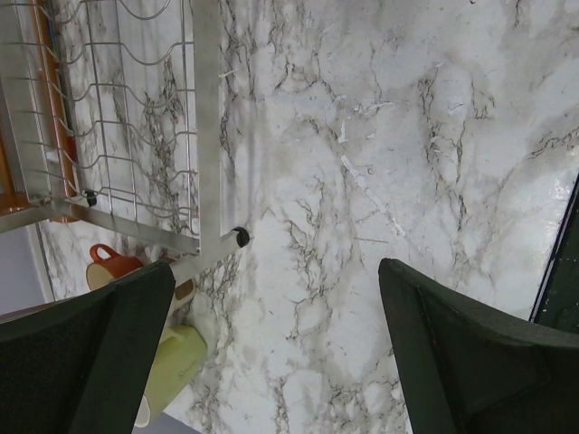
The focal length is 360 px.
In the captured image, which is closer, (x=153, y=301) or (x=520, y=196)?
(x=153, y=301)

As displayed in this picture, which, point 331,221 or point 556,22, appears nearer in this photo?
point 556,22

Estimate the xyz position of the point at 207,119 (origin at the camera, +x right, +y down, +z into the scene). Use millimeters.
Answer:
(-71, -85, 296)

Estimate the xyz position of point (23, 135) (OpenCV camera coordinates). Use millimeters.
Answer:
(-333, -107, 434)

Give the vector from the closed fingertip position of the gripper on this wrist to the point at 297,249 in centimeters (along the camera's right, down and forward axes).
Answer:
(1.2, 1.0, 22.2)

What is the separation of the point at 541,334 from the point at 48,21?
1.869 feet

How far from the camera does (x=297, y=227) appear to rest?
363mm

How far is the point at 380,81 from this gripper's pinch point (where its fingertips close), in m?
0.205

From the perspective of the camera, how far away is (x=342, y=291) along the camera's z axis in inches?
14.23

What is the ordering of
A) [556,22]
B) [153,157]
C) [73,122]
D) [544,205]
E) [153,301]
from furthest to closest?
1. [73,122]
2. [153,157]
3. [544,205]
4. [556,22]
5. [153,301]

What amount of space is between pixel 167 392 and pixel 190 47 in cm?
38.3

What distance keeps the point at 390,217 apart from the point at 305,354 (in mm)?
198

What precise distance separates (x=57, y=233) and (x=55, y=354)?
608 mm

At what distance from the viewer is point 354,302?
0.359 metres

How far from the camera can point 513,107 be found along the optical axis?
0.251 metres

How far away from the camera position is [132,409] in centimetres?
11.0

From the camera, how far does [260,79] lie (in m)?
0.333

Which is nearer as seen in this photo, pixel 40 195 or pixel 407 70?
pixel 407 70

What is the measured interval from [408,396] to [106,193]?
487 mm

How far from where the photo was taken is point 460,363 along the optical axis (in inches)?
3.16

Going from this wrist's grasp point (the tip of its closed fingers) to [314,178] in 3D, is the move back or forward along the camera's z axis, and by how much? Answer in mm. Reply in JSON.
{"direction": "forward", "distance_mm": 189}

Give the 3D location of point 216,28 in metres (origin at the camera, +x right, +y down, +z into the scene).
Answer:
(-0.061, -0.155, 0.283)

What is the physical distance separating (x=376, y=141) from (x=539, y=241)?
14.8cm

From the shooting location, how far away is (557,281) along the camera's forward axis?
27.0 cm

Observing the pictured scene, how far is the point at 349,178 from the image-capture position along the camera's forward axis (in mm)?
323

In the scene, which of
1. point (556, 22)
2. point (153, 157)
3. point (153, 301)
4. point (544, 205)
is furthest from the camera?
point (153, 157)

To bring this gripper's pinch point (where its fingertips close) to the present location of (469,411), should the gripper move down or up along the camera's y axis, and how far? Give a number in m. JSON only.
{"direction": "down", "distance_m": 0.023}
